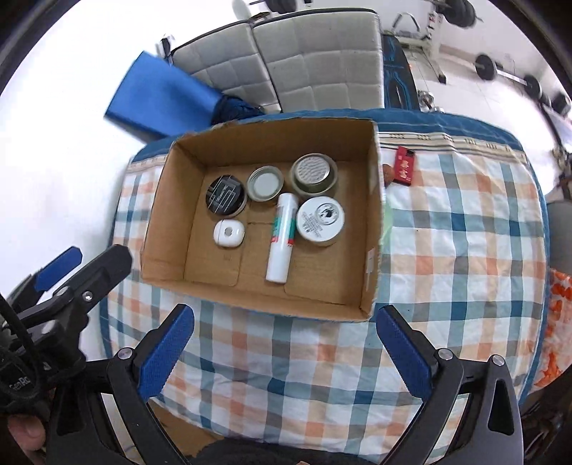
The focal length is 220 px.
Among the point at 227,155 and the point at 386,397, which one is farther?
the point at 227,155

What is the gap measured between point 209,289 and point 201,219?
157mm

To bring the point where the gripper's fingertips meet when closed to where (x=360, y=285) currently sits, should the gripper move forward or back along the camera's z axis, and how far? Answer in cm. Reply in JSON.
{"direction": "forward", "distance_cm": 17.7}

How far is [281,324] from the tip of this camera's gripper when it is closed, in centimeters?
21.6

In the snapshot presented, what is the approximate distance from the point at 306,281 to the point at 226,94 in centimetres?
87.8

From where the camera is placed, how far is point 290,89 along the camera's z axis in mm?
647

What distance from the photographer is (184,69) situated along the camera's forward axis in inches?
25.02

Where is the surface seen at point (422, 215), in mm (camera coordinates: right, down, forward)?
(221, -44, 299)

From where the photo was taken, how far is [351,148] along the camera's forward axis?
0.312 m

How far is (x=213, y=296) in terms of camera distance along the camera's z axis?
0.260 m

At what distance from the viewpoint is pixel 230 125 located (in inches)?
11.64

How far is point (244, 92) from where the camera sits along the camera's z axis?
76.2cm

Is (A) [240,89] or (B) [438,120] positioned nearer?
(B) [438,120]

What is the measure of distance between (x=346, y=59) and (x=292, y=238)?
62.3 cm

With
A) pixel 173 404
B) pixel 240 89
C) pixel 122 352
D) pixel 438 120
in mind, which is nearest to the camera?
pixel 122 352

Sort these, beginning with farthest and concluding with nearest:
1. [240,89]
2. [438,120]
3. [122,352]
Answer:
[240,89], [438,120], [122,352]

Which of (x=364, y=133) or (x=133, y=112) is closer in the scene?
(x=364, y=133)

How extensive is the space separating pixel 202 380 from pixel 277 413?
15.8 cm

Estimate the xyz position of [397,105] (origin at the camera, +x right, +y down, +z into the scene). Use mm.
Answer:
(663, -796, 967)

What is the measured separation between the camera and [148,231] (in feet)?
0.997

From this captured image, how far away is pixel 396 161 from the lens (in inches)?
12.64

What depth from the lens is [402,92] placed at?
950 mm

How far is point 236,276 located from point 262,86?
0.767 metres

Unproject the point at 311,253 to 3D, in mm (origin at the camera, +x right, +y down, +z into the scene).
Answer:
(44, 16, 336)

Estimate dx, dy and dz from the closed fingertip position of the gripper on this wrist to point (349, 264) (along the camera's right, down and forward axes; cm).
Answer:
(9.7, -0.5, 18.8)

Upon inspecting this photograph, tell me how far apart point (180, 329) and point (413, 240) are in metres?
0.326

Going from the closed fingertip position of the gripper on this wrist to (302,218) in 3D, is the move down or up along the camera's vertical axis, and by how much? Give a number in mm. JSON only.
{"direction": "up", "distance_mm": 72}
